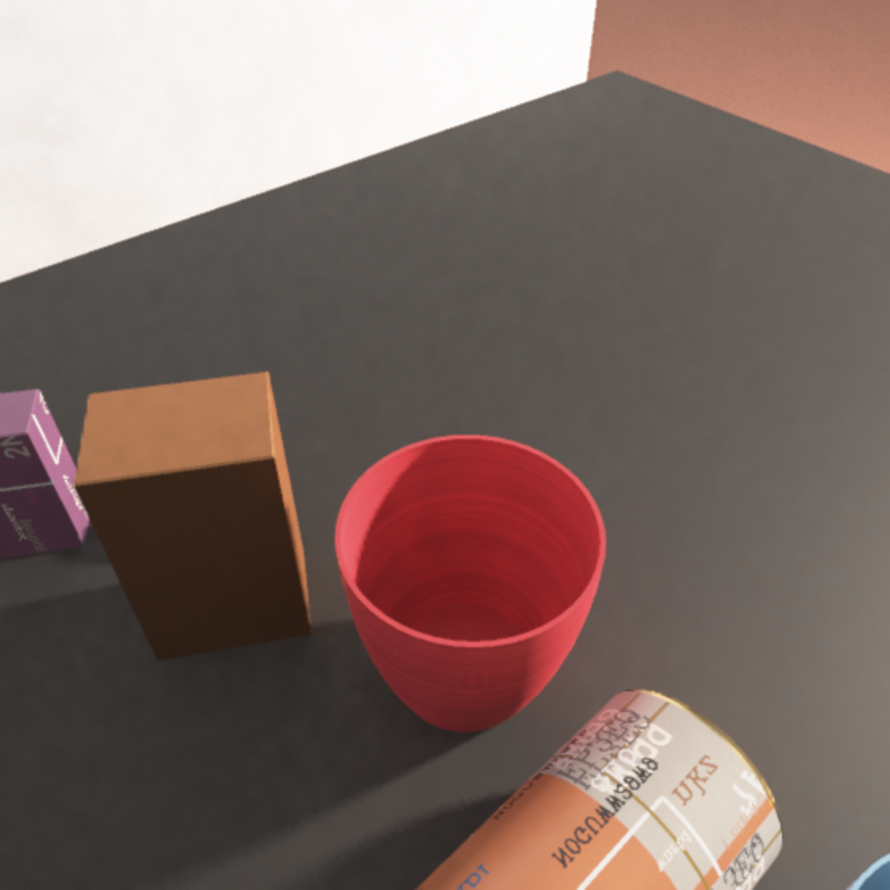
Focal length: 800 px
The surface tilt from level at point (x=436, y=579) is 74°.
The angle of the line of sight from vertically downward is 45°.
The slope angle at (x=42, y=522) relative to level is 90°.
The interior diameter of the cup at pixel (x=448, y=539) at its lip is 9.6 centimetres.
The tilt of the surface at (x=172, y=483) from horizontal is 90°.
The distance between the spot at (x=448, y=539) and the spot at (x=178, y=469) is 13.1 centimetres.
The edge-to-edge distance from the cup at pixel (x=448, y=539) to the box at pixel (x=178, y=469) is 2.4 centimetres.
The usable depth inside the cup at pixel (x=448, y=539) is 9.6 centimetres.
